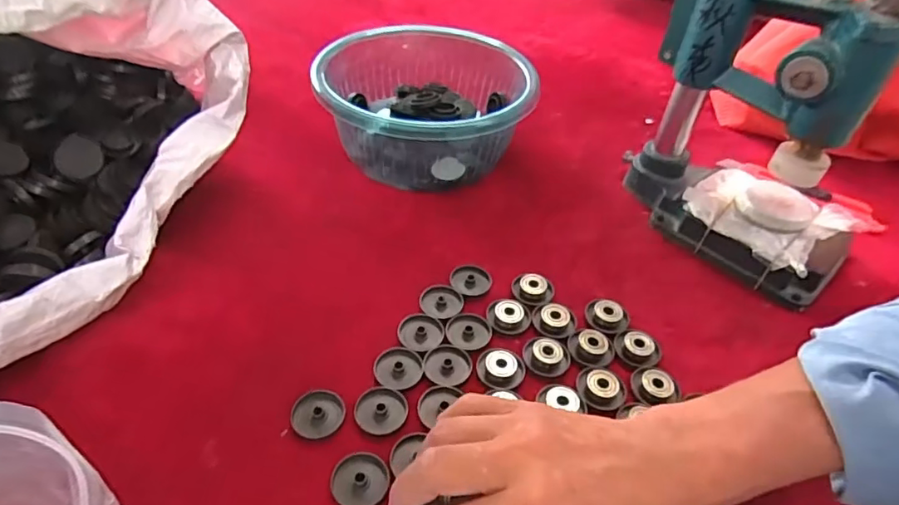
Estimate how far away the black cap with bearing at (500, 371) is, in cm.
37.7
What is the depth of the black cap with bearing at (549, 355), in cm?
38.6
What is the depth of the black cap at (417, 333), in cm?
39.7
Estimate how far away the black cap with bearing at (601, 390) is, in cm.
37.3
